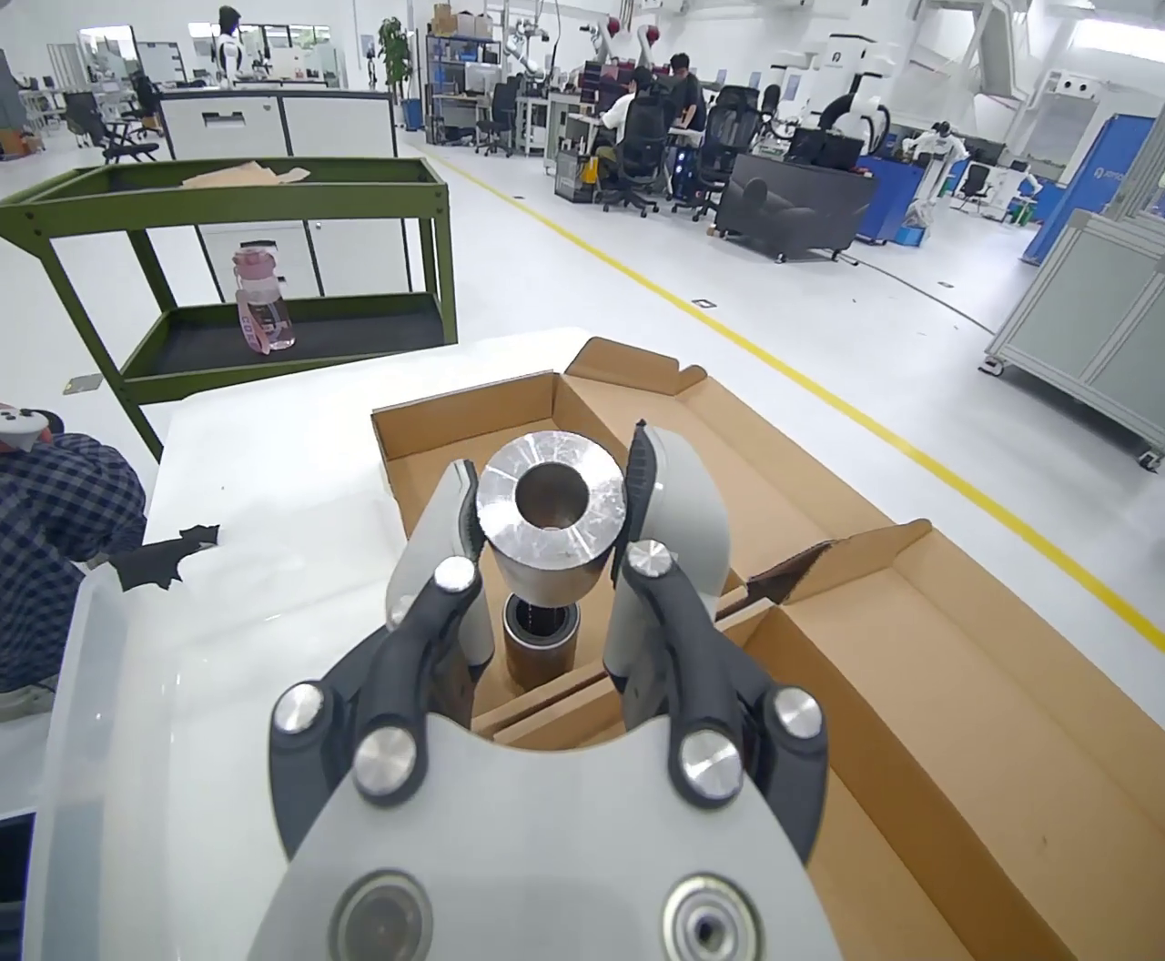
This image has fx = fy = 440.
1. Suppose the fingers open to 50 millimetres. Is the pink bottle @ x=265, y=321 narrow enough to slip between them? Reply YES or NO.
NO
2. The shiny metal cylinder @ x=548, y=555 is the destination. Which way should the pink bottle @ x=265, y=321 be pushed: left or right?
right
3. To get the pink bottle @ x=265, y=321 over to the shiny metal cylinder @ x=548, y=555, would it have to move closer to the camera or farther from the camera?
closer
